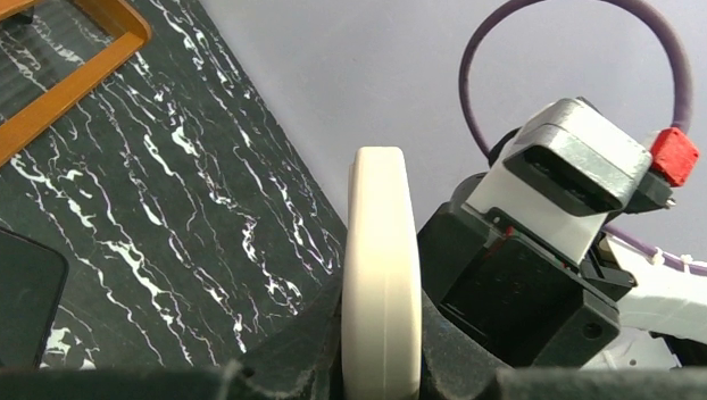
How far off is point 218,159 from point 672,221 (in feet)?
2.07

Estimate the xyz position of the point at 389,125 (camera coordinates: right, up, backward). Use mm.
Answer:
(59, 118, -791)

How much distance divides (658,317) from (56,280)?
45.4cm

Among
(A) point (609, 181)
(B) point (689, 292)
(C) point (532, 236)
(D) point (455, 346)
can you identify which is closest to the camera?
(D) point (455, 346)

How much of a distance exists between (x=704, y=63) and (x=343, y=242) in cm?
55.4

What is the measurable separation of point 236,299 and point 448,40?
18.93 inches

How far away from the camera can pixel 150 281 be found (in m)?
0.45

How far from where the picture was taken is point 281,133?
2.622ft

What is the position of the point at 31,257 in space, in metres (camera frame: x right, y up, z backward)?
(-0.234, -0.042, -0.368)

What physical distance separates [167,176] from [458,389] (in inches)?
20.62

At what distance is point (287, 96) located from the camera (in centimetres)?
83.8

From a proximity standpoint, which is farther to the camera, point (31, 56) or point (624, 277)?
point (31, 56)

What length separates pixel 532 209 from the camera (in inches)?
8.28

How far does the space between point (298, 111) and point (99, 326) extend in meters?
0.52

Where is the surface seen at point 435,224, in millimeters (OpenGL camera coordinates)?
(34, -10, -197)

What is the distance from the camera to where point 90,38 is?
1.833ft

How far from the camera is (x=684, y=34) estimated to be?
0.62 meters

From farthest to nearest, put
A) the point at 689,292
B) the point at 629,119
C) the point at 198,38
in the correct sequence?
the point at 198,38 → the point at 629,119 → the point at 689,292

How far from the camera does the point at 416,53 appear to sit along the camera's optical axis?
75.4cm

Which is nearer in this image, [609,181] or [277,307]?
[609,181]

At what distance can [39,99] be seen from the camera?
0.43 m

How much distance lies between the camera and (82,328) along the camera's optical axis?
37.8cm

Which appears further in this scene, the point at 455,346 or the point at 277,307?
the point at 277,307
